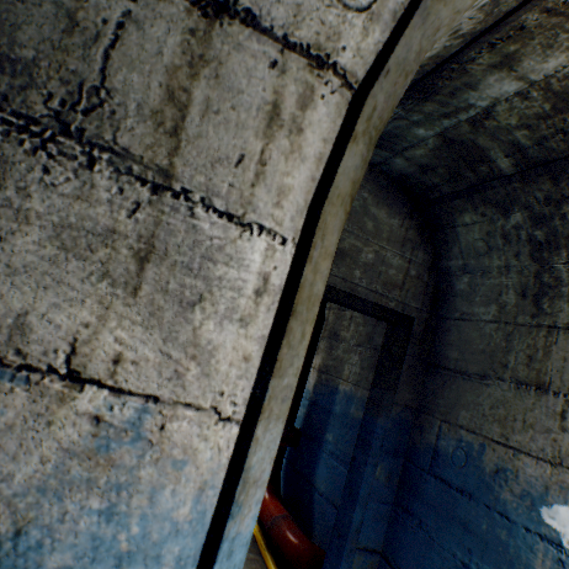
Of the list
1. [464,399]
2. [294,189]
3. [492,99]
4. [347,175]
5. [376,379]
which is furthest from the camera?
[376,379]

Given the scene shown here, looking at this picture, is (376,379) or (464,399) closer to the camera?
(464,399)

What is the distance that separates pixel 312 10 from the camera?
0.71 metres

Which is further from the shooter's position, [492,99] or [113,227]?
[492,99]

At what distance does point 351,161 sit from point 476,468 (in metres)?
2.18

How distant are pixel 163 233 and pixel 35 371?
0.28 meters

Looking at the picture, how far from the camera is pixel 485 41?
1395 mm

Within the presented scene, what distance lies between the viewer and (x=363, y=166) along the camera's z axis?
87cm

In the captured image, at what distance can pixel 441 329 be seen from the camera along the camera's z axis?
285 cm

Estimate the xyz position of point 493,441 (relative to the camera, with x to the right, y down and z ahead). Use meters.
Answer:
(1.14, 0.86, 2.26)

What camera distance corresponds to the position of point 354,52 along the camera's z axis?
2.48ft

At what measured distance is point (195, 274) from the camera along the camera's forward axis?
652 mm

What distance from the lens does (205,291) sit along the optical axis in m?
0.66

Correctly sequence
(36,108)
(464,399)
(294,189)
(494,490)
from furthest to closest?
(464,399) → (494,490) → (294,189) → (36,108)

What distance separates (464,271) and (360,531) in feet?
6.01

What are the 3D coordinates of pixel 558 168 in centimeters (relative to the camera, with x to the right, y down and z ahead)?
(130, -56, 195)

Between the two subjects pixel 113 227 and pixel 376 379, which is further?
pixel 376 379

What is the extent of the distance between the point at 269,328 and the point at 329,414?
329 cm

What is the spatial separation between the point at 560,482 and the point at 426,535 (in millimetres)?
894

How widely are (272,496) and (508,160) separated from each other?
3280 mm

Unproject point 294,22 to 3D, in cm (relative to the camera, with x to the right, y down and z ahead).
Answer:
(2, -47, 71)

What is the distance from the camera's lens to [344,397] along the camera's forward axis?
365 cm

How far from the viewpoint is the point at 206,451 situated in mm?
659
